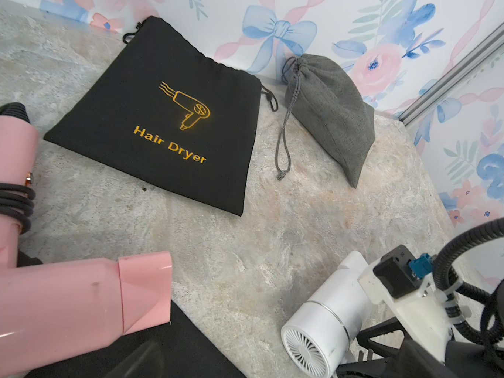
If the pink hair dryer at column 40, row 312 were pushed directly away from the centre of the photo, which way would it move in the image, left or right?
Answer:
left
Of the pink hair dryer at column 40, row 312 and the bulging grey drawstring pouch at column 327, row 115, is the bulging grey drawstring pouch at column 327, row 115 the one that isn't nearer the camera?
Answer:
yes
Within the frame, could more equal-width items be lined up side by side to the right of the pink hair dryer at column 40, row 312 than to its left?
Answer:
yes
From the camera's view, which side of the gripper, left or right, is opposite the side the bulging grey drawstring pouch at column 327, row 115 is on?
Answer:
left
